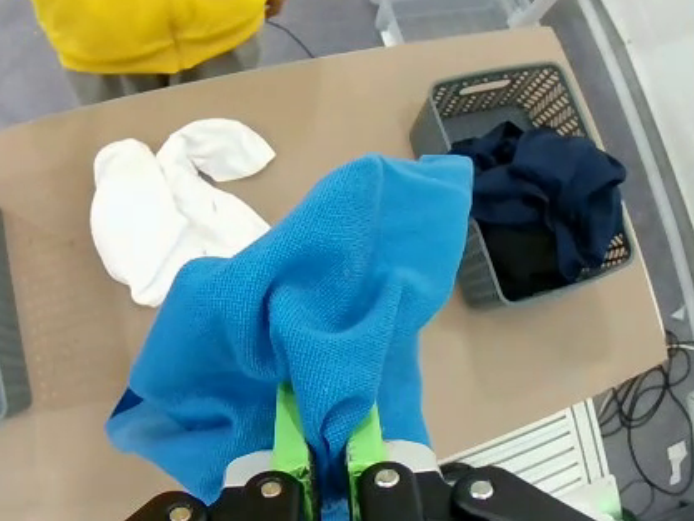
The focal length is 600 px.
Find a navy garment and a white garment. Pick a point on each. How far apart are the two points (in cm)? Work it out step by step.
Navy garment: at (540, 180), depth ≈ 68.5 cm
White garment: at (160, 215), depth ≈ 63.9 cm
Difference in the image plane ≈ 43.5 cm
Depth difference = 68.5 − 63.9 = 4.6 cm
Straight-line distance = √(difference in the image plane² + depth difference²) = √(43.5² + 4.6²) = 43.7 cm
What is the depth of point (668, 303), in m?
1.888
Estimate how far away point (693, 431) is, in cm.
180.1
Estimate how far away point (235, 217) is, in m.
0.722
